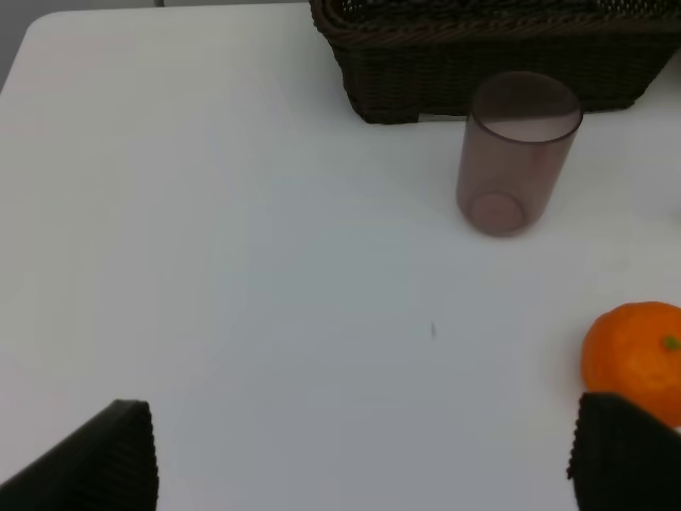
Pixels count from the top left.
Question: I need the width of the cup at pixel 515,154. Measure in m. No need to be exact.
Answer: 0.07 meters

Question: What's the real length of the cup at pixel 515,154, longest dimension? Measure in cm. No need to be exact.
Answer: 12 centimeters

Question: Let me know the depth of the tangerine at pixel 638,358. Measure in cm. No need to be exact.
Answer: 36 centimeters

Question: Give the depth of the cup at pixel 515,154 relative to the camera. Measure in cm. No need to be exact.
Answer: 40 centimeters

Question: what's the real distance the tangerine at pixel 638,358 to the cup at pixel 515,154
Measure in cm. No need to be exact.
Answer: 14 centimeters

